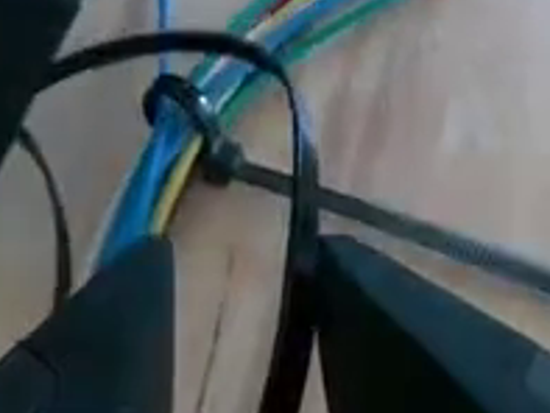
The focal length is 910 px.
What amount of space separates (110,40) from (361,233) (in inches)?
2.69

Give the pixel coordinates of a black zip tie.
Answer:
(219, 163)

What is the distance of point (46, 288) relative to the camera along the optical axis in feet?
0.520

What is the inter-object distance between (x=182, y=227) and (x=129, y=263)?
0.072 meters

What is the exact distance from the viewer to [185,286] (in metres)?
0.162

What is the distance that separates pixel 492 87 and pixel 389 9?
29mm

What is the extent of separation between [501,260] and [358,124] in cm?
3.8

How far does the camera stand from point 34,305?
157 millimetres

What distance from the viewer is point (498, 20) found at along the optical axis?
0.207 metres

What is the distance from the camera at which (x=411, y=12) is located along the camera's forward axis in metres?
0.206

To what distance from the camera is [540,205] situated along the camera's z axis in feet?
0.594

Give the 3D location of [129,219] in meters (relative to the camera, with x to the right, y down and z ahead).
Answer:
(-0.027, 0.002, 0.163)

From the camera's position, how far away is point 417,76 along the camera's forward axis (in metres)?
0.196

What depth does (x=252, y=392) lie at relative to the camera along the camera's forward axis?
0.503 ft

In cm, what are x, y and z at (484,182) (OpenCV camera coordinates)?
(4.0, -0.5, 18.2)
